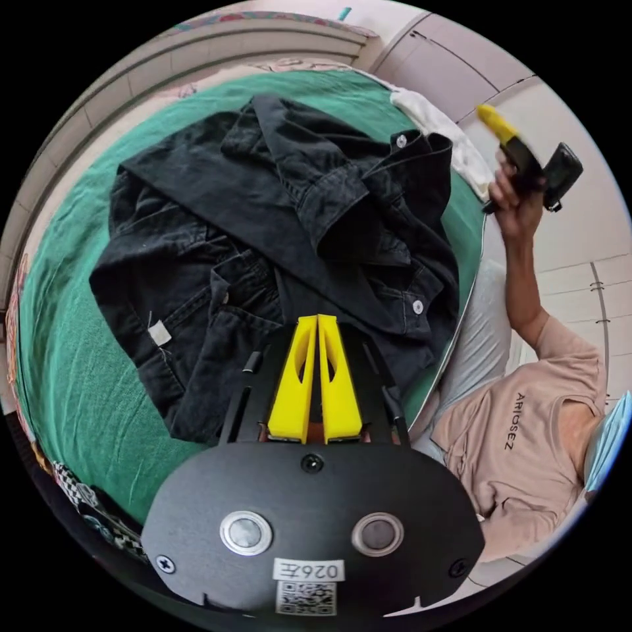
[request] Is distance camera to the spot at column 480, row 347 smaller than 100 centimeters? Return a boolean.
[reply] true
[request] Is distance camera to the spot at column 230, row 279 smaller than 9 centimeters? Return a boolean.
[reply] false
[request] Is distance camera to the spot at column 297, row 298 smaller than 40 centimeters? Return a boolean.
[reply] true
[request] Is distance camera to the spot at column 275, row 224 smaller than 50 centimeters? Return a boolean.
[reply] true
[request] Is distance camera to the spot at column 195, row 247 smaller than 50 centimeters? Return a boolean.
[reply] true
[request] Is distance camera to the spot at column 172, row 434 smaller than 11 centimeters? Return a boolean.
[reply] false
